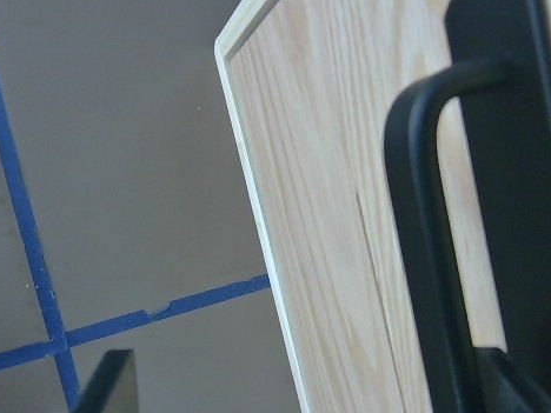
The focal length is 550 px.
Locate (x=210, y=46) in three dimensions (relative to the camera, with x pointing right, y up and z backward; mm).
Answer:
(-43, 104, -364)

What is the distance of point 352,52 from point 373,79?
1.6cm

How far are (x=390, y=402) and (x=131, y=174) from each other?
203 mm

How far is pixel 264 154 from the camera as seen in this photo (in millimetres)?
329

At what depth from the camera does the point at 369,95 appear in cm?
20.8

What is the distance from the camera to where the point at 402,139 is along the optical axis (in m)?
0.130

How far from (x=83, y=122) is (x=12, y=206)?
65 mm

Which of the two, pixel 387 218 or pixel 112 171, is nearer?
pixel 387 218

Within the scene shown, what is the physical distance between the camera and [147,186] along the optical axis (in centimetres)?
34.6

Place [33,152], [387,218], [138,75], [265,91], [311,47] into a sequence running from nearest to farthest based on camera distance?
[387,218] → [311,47] → [265,91] → [33,152] → [138,75]

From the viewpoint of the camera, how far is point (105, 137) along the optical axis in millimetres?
339

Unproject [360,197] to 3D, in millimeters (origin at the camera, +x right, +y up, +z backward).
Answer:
(36, 4, -231)

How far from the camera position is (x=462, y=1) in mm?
152

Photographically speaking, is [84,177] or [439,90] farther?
[84,177]

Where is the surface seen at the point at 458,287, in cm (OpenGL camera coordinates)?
(4.3, -1.9, -12.9)

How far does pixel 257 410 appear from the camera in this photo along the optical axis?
0.363 meters

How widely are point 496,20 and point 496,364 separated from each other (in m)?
0.085

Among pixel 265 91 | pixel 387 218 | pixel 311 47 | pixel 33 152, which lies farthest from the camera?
pixel 33 152

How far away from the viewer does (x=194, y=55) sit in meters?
0.360

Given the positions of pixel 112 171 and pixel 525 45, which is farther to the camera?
pixel 112 171

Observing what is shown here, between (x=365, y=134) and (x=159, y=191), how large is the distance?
172 millimetres

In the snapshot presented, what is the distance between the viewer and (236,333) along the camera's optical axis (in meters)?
0.361

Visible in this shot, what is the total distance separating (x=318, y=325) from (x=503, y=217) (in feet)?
0.573
